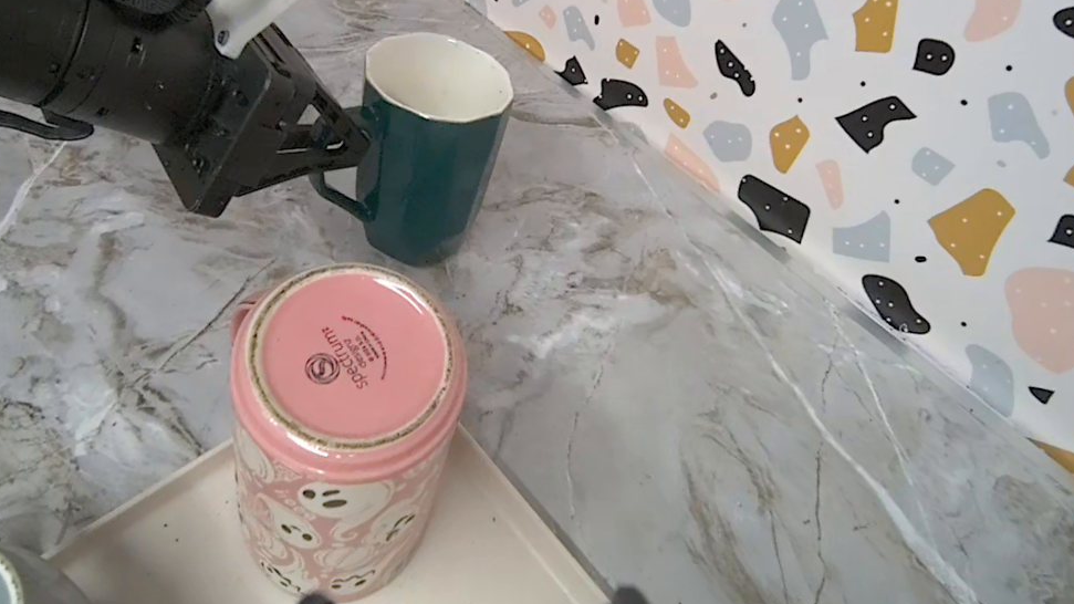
In the OpenGL convention, where the camera looks down the negative z axis, which object has a z value nearer to zero, the pink mug at x=344, y=351 or the teal mug at x=410, y=221? the pink mug
Suppose someone stood far beyond both objects, looking straight back toward the camera. Which would be farther from them, the pink mug at x=344, y=351 or the teal mug at x=410, y=221? the pink mug
